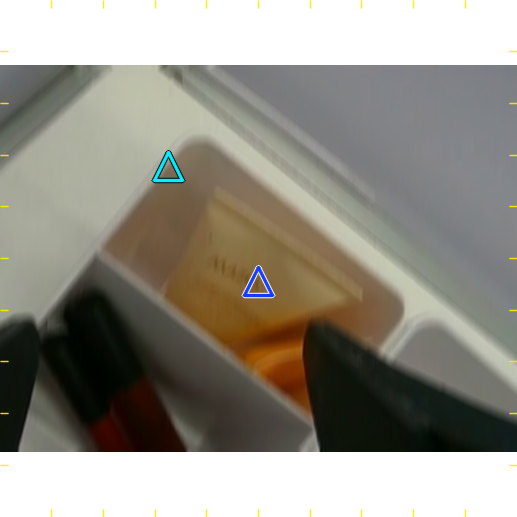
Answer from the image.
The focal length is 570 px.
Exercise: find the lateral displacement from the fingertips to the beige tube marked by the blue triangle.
27mm right
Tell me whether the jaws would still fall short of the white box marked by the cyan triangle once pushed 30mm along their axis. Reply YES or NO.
YES
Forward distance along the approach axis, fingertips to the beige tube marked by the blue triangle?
Around 31mm
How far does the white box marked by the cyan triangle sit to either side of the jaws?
2mm left
